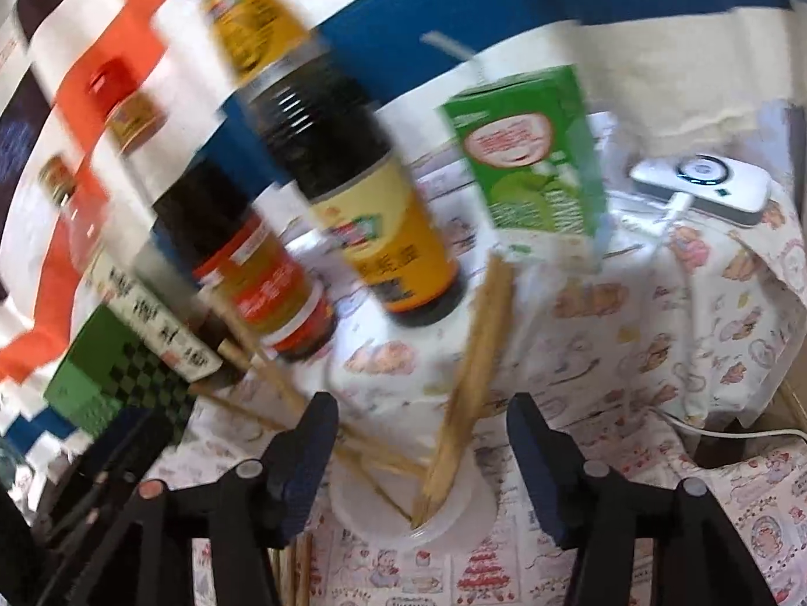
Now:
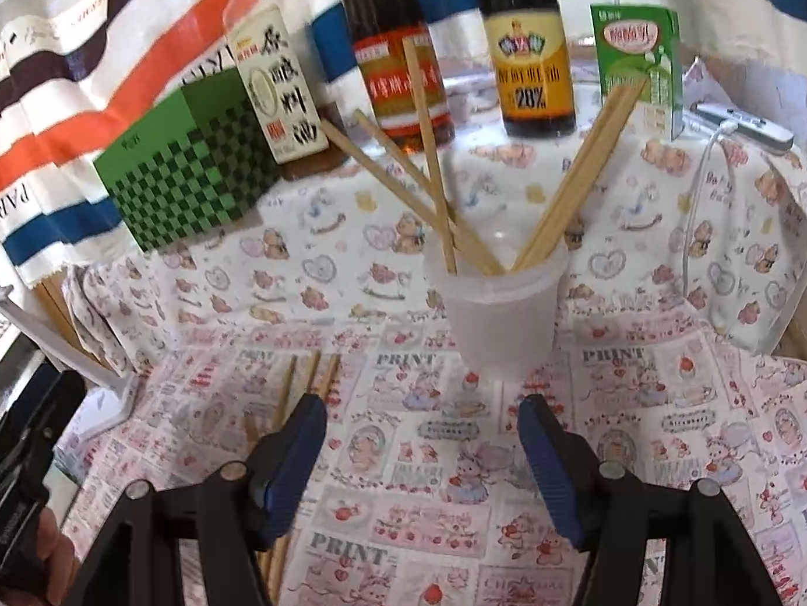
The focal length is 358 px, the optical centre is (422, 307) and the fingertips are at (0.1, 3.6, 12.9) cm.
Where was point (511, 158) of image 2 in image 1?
[391, 367]
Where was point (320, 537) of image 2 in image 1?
out of view
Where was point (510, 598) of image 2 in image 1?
out of view
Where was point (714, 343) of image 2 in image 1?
[675, 477]
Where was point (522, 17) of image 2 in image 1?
[339, 199]
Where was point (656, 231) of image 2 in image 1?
[596, 371]
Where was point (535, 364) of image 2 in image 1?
[479, 539]
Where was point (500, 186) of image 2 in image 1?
[393, 391]
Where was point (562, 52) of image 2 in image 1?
[413, 210]
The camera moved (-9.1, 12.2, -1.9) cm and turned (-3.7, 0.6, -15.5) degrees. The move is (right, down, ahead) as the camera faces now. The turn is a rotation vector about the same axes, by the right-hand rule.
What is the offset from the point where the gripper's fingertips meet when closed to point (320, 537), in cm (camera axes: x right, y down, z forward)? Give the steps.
Same point in image 1: out of view, so can't triangulate
Depth by eye ≈ 19.3 cm
Right of the camera ≈ -6.8 cm
Down from the camera ≈ 15.2 cm
From the fingertips = (right, down, depth) − fingertips = (-6.8, 15.2, 19.3) − (0.1, 3.6, 12.9) = (-6.9, 11.6, 6.4) cm
Between the fingers? no
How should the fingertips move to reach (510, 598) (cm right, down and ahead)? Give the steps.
Same point in image 1: out of view, so can't triangulate
Depth by eye ≈ 14.2 cm
Right of the camera ≈ 4.8 cm
Down from the camera ≈ 15.8 cm
From the fingertips = (right, down, depth) − fingertips = (4.8, 15.8, 14.2) − (0.1, 3.6, 12.9) = (4.7, 12.2, 1.3) cm
Between the fingers? no
